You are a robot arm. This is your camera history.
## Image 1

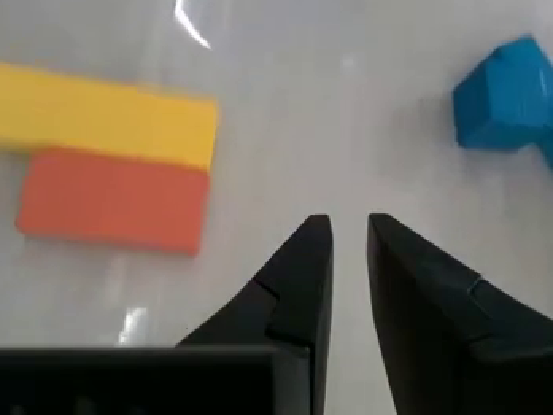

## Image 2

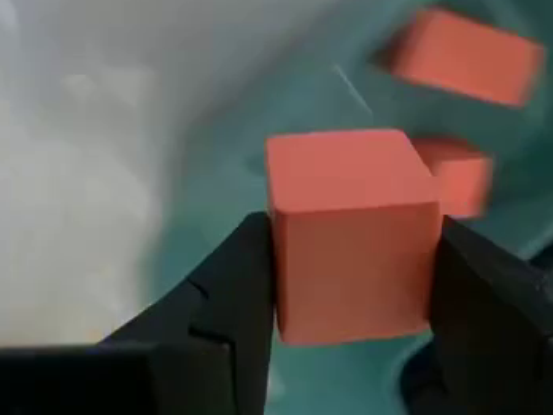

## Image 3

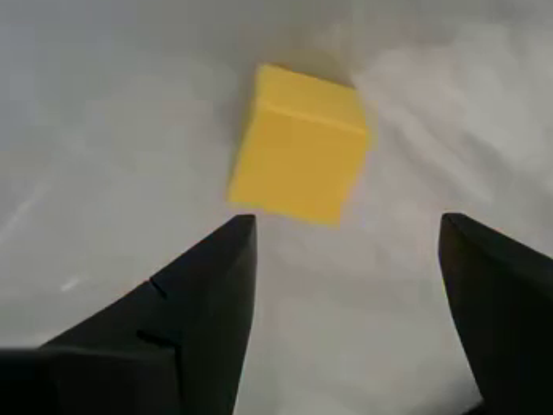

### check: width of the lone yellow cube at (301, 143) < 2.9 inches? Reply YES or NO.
YES

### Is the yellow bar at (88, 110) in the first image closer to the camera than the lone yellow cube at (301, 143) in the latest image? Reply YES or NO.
NO

